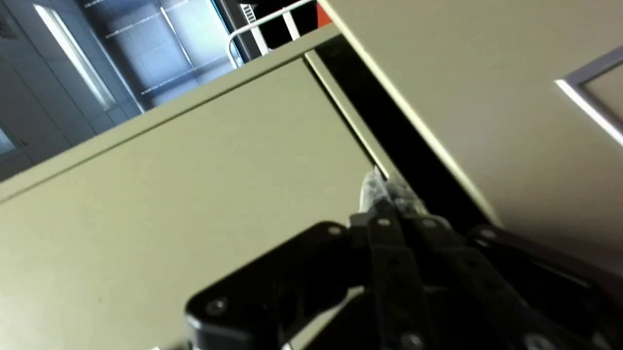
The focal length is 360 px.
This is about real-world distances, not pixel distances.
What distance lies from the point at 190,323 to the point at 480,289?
0.225 ft

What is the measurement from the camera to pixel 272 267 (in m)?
0.101

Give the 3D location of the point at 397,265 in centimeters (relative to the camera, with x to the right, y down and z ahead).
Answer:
(2.2, 2.4, 9.5)

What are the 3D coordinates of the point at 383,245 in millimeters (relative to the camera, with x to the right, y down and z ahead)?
(21, 21, 108)

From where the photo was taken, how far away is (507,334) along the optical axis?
0.235 feet

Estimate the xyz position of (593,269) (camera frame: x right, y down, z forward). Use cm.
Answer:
(8.0, 2.6, 10.2)

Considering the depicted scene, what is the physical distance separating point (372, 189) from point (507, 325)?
0.094m

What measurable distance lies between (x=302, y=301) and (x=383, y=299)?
0.113 feet

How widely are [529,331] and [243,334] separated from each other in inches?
2.44

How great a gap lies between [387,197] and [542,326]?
0.268ft

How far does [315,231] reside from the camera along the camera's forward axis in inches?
4.69

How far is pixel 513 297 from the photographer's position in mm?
83

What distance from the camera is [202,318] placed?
0.267 feet

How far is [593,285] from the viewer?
0.311 feet

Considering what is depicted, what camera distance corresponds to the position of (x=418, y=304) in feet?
0.261

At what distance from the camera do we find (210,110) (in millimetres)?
294

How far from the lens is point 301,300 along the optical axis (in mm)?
106

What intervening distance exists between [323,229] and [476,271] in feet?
0.156
